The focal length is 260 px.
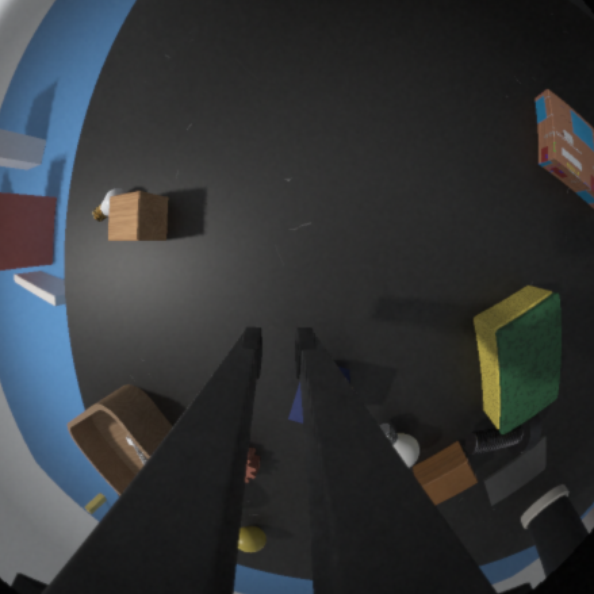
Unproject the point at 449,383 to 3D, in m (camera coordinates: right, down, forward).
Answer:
(0.116, 0.067, 0.164)

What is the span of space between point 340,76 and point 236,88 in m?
0.079

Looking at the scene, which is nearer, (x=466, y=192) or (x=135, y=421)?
(x=466, y=192)

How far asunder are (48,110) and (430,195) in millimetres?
2370

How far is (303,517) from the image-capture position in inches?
8.60

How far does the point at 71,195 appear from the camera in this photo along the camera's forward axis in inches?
7.32

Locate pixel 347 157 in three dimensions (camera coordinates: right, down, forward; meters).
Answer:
(0.034, -0.088, 0.145)

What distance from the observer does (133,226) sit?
0.141 meters

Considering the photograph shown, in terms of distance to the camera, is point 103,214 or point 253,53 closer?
point 253,53

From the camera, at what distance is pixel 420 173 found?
13.9cm

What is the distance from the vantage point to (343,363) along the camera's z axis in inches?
6.80

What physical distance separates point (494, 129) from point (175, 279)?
0.273 meters

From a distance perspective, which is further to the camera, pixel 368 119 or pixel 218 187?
pixel 218 187

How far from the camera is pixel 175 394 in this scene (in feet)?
0.671

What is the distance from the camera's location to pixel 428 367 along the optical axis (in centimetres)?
16.4

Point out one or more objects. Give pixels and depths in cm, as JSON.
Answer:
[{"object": "block", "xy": [137, 217], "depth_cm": 13.9}, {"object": "sponge", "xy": [520, 356], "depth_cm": 11.6}, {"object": "tray", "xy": [110, 437], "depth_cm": 24.6}, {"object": "bulb", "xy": [402, 444], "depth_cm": 15.6}, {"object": "bolt", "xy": [498, 440], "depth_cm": 13.9}, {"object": "ball", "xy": [252, 539], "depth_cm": 20.8}]

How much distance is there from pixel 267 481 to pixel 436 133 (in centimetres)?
32.7

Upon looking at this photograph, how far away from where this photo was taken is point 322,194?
152 mm
